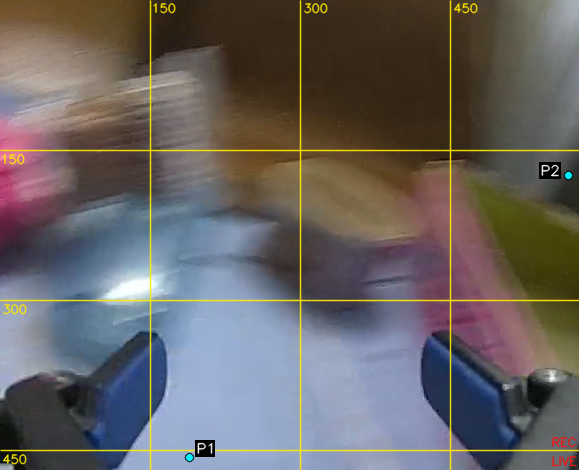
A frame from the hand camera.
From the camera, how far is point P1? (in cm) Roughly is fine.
Roughly 24 cm from the viewpoint.

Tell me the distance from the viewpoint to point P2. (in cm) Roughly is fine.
Roughly 71 cm from the viewpoint.

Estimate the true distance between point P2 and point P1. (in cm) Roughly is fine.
62 cm

